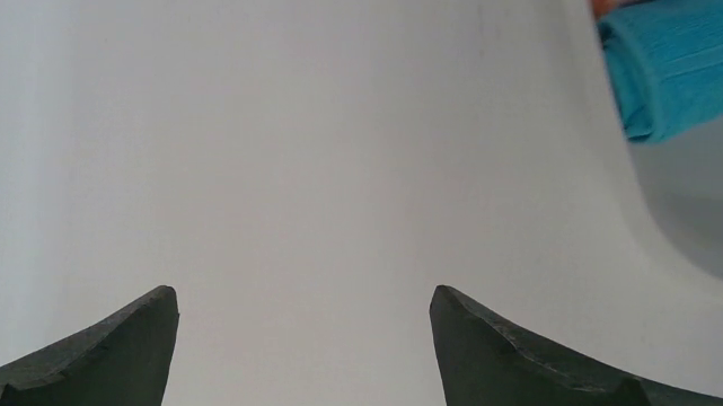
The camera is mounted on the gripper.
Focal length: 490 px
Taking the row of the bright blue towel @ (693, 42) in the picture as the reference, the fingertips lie below it.
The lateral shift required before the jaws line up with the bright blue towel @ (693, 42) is 17.1 cm to the right.
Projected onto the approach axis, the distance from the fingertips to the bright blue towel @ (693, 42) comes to 11.9 cm.
